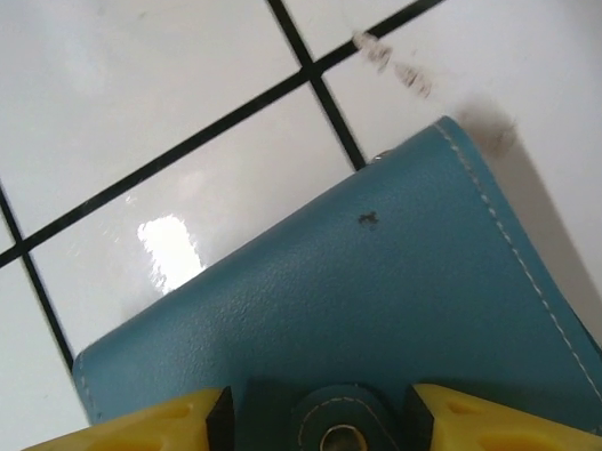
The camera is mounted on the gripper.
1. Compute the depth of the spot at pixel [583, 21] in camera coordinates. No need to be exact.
4 in
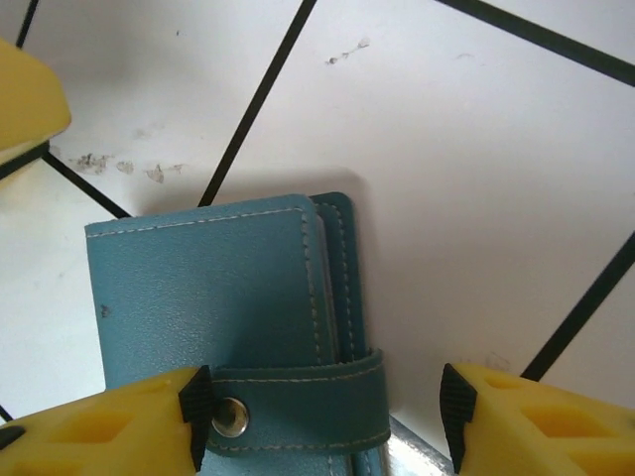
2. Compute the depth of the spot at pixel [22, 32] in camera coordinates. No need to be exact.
6 in
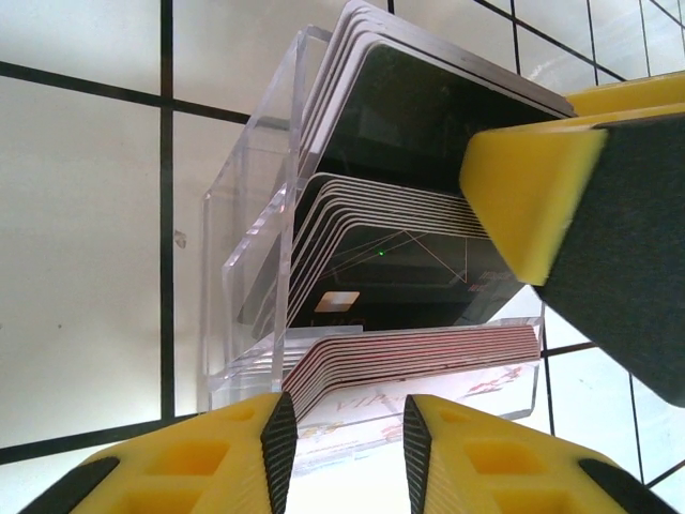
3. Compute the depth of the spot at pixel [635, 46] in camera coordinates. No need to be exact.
14 in
